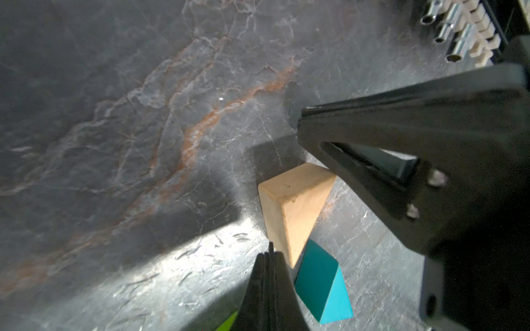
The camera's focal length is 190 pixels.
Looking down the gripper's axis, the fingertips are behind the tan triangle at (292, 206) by 0.6 inches.
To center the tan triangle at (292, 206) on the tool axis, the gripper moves 0.5 inches right and 0.9 inches up.
